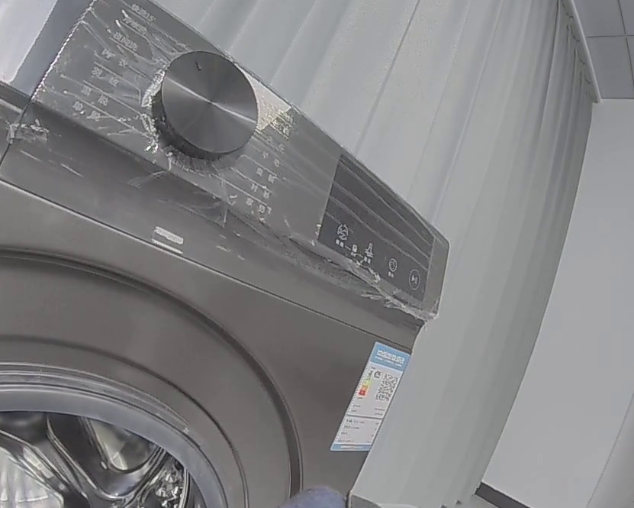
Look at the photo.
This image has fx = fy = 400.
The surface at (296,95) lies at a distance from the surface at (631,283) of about 229 cm.
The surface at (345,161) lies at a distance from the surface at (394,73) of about 83 cm.
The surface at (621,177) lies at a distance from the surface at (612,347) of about 115 cm.
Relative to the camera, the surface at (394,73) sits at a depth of 100 cm.
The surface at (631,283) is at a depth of 197 cm.
